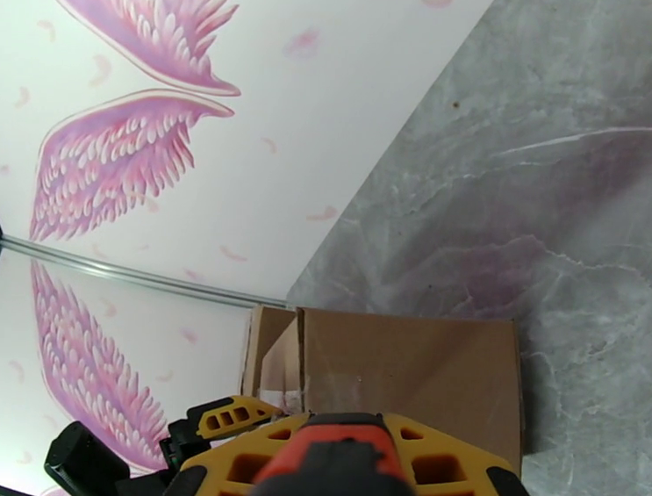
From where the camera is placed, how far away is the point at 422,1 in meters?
0.40

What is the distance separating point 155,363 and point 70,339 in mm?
261

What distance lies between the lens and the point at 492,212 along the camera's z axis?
1.136ft

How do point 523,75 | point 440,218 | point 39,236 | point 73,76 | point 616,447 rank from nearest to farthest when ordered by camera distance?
point 616,447
point 523,75
point 440,218
point 73,76
point 39,236

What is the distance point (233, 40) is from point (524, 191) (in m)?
0.42

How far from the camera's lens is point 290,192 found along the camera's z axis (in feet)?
2.32

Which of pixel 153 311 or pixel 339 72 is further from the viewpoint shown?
pixel 153 311

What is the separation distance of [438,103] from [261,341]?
417 mm

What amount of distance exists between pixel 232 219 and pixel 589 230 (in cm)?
67.6

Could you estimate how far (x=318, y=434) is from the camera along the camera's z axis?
72 millimetres

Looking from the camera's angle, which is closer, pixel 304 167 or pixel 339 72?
pixel 339 72

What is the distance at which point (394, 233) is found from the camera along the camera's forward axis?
0.53 metres

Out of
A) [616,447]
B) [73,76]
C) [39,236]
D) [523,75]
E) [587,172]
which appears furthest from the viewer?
[39,236]

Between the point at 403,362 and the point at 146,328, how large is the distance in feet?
2.85

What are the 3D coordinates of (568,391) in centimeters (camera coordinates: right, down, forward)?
(18.0, 11.0, 21.6)

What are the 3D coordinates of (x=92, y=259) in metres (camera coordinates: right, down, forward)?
(-0.672, 0.035, 0.900)

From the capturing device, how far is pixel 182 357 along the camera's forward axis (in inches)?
35.02

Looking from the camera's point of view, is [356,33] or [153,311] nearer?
[356,33]

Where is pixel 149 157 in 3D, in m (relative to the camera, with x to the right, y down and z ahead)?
(-0.336, -0.169, 0.627)

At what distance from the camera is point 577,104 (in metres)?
0.25

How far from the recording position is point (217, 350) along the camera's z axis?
93.7 centimetres

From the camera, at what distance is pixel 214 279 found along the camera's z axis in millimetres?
969

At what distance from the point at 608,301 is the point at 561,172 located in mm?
122
